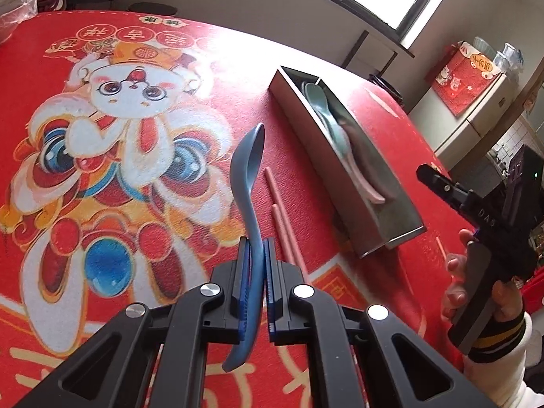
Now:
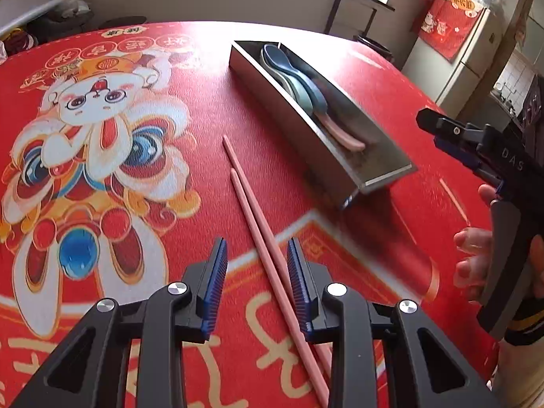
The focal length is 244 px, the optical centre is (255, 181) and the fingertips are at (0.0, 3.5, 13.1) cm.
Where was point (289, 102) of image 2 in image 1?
[330, 143]
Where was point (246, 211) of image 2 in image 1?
[286, 249]
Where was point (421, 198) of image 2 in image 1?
[420, 253]
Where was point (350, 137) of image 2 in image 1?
[372, 189]
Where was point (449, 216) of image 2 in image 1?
[439, 271]
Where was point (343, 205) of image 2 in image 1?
[364, 253]
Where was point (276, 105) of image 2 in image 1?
[315, 143]
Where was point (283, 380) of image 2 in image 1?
[302, 403]
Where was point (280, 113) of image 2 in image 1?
[317, 152]
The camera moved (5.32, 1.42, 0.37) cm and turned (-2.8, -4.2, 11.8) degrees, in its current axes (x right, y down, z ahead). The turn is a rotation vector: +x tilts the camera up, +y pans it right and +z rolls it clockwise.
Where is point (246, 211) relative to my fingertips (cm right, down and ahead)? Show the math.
Same point in image 1: (286, 249)
Lens distortion: small
Corrected for the turn = (286, 249) rotated by (2.8, 4.2, -11.8) degrees = (316, 228)
Shift in x = 316 - 246 = 70 px
Pixels from centre = 316 - 255 = 61 px
Depth = (focal length * move right - pixels from centre * move ahead) / shift = (244 * 5.32 - 61 * 0.37) / 70 = (1298.08 - 22.57) / 70 = 1275.51 / 70 = 18.2 cm
Right of the camera = (x - centre x) * depth / focal length = (246 - 255) * 18.2 / 244 = -0.7 cm
Down from the camera = (y - centre y) * depth / focal length = (211 - 181) * 18.2 / 244 = 2.2 cm
From the fingertips = (right, down, depth) - fingertips = (-0.7, 2.2, 18.2) - (0.0, 3.5, 13.1) = (-0.7, -1.3, 5.1) cm
If I closed now, would that point be between the fingertips? no
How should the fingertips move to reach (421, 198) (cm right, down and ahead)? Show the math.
Same point in image 1: (420, 253)
Lens distortion: too large to triangulate
Depth: about 24.0 cm
Right of the camera: about 19.6 cm
Down from the camera: about 2.0 cm
From the fingertips = (right, down, depth) - fingertips = (19.6, 2.0, 24.0) - (0.0, 3.5, 13.1) = (19.6, -1.5, 10.9) cm
If I closed now, would that point be between the fingertips? no
